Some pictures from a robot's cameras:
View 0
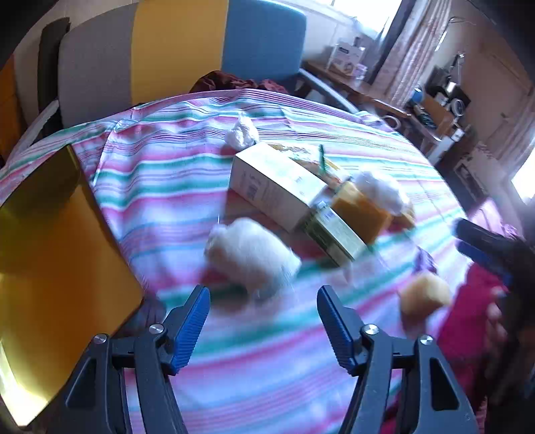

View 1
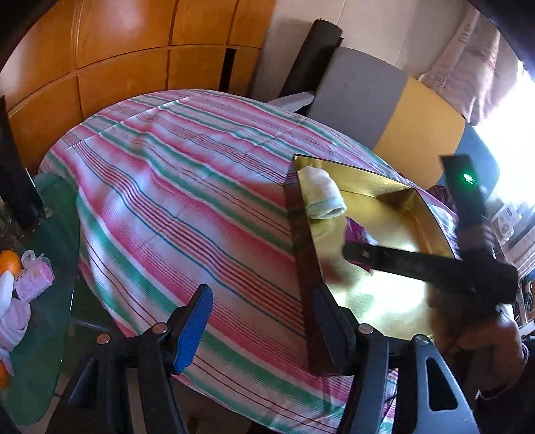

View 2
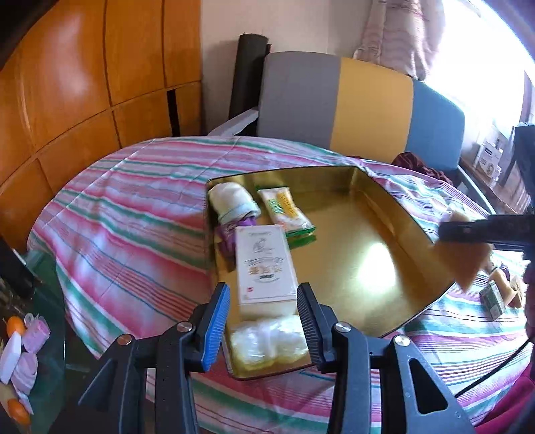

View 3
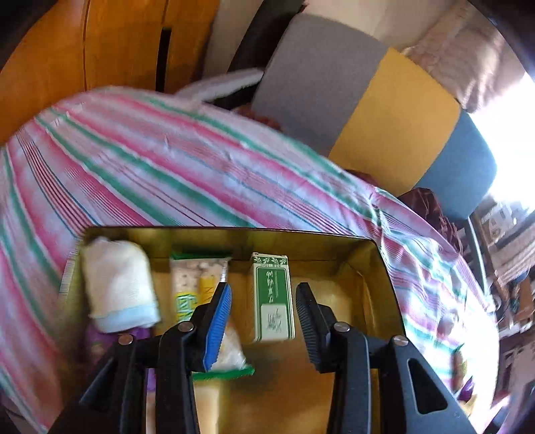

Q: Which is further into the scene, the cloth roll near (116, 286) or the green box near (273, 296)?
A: the green box
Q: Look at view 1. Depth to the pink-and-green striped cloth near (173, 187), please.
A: roughly 0.258 m
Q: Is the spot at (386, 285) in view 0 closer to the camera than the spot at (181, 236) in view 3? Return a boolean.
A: false
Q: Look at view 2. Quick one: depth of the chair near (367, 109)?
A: roughly 0.737 m
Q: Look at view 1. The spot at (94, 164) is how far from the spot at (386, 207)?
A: roughly 0.538 m
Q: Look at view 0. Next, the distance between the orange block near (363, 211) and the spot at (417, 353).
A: roughly 0.193 m
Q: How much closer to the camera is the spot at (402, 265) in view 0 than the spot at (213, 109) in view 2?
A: 0.956 m
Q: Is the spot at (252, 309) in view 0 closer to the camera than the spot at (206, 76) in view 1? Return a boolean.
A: true
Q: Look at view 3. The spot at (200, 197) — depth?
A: roughly 0.222 m
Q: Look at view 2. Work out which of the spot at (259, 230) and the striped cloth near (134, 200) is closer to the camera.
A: the spot at (259, 230)
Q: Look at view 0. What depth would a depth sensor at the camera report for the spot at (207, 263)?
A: roughly 0.189 m
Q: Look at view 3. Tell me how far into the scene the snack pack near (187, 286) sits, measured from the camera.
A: roughly 0.146 m
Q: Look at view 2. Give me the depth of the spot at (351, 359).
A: roughly 0.056 m
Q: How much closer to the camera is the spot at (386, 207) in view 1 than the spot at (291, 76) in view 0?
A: 0.410 m
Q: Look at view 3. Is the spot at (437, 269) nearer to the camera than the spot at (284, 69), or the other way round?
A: the spot at (437, 269)
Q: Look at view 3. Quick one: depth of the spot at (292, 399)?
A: roughly 0.136 m
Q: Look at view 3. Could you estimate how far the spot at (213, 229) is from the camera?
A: roughly 0.149 m
